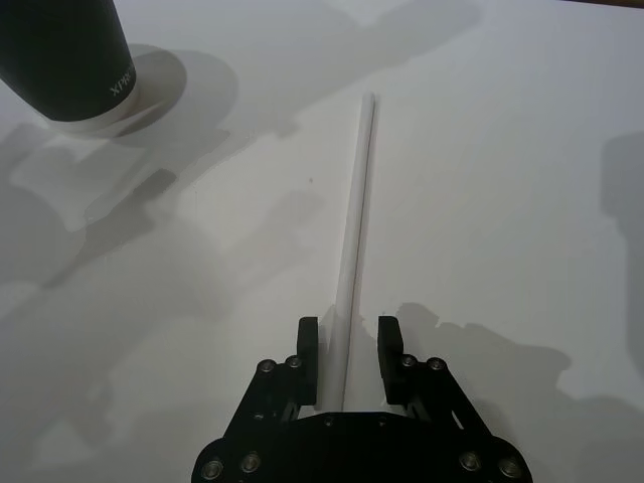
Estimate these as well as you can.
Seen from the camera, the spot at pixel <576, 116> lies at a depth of 25.6 centimeters.
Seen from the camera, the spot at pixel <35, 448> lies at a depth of 16.7 centimeters.
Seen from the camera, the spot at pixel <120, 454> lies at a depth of 16.6 centimeters.
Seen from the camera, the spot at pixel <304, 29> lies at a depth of 29.5 centimeters.
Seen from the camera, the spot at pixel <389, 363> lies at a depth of 15.3 centimeters.
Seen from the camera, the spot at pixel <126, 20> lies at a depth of 30.0 centimeters.
